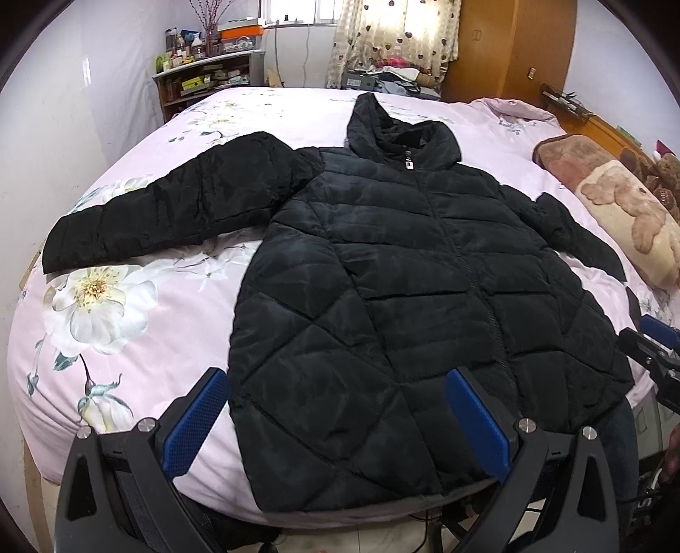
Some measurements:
Point (151, 132) or the sleeve at (162, 212), which one's closer? -> sleeve at (162, 212)
How far into the scene is point (427, 88), counting from the camera in m? Roughly is fine. Number only. -> 1.36
What's the distance from my viewpoint to point (314, 204) in m? Roughly is fine. Number only. -> 0.32
What's the as-the-crow-flies distance from point (314, 204) to the sleeve at (162, 212) in m? Roughly is fine. Number only. -> 0.21
Between point (219, 403) and point (304, 288), how far is it in m? Roughly is fine. Number only. -> 0.15
Distance, point (427, 88) to point (321, 142) in m? Roughly is fine. Number only. -> 1.57
what is distance of point (219, 403) to the camera
Use m. Roughly is fine. Number only. -> 0.10
